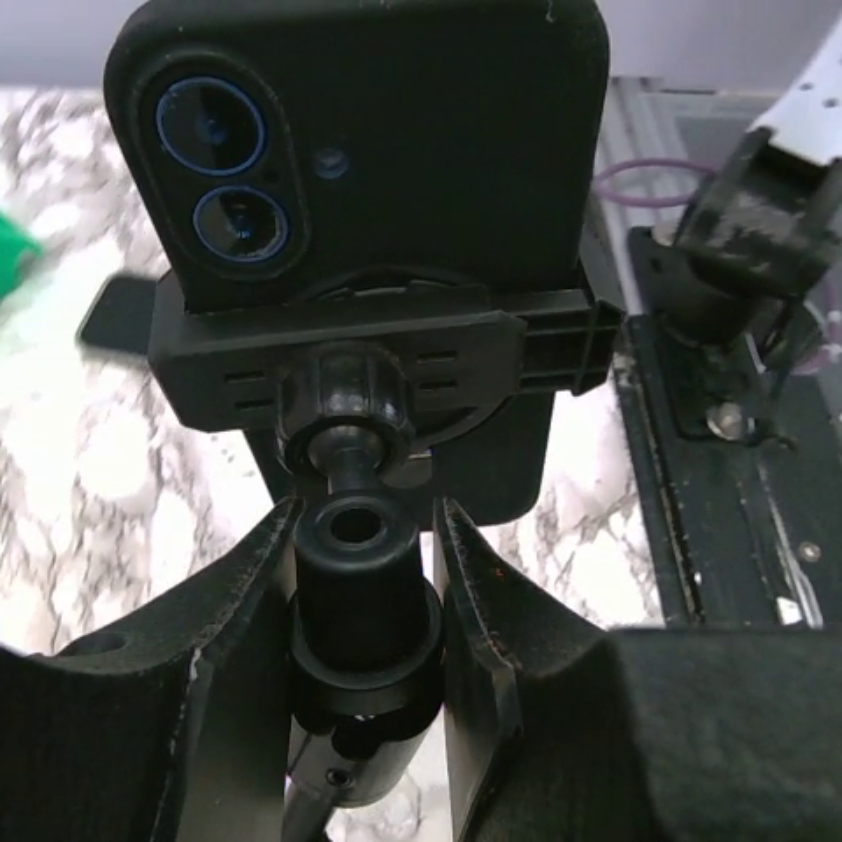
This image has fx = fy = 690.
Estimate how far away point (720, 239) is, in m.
0.406
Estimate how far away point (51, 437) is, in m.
0.439
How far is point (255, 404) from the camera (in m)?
0.135
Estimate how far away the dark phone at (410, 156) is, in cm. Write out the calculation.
Physical span ≈ 7.4 cm
Edge pixels: (125, 156), (592, 156)
Span in the image = 592 − 125 = 467 px
Distance from the camera = focal length × physical span ÷ span in the image = 690 × 7.4 ÷ 467 = 10.9 cm
